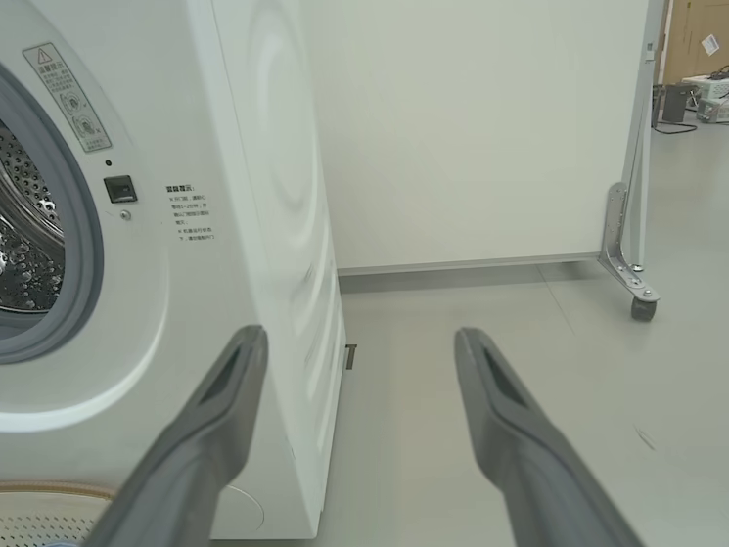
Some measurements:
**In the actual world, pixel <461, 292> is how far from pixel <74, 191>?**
883 mm

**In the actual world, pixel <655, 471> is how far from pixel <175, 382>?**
625 mm

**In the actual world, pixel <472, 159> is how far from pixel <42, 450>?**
853 mm

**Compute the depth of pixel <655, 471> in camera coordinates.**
639 mm

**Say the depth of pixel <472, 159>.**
972 mm

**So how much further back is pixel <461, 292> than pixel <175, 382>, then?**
681 mm

